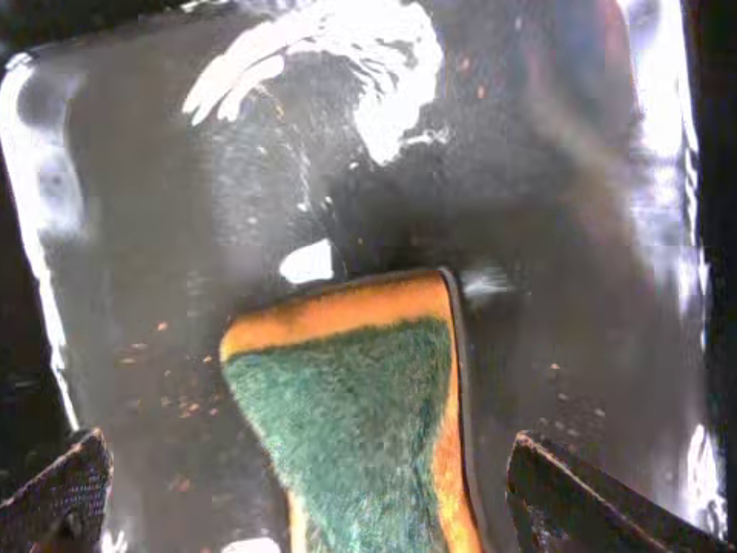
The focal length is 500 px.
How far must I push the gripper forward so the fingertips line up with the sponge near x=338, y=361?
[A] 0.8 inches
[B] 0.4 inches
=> A
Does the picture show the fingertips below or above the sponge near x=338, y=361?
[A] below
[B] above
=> A
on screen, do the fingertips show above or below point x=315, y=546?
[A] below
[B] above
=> B
